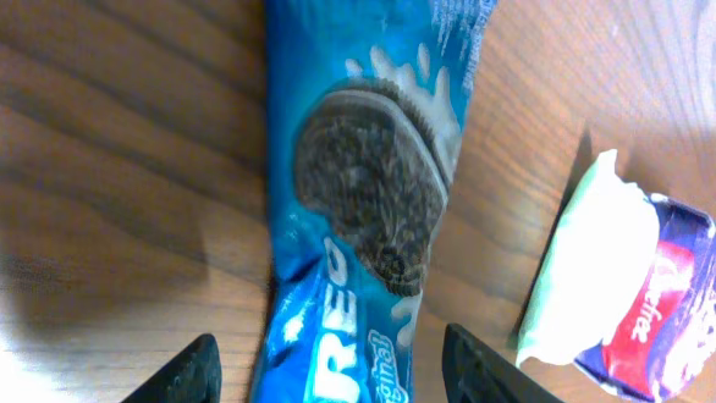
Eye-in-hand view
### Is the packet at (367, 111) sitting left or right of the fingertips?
right

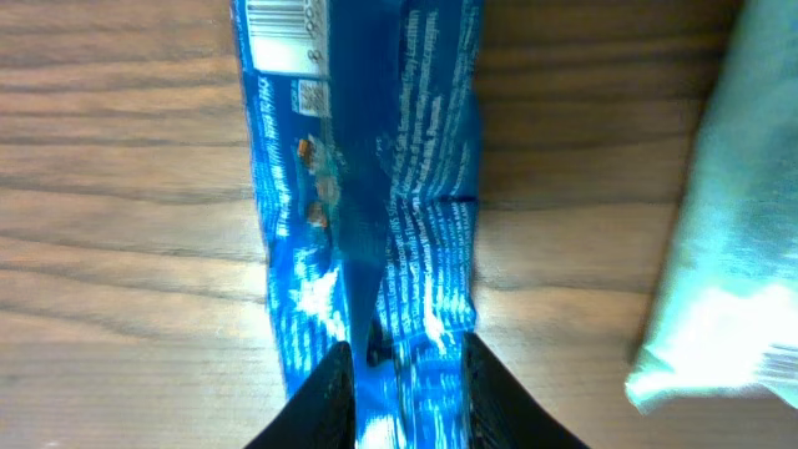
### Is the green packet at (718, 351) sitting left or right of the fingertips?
right

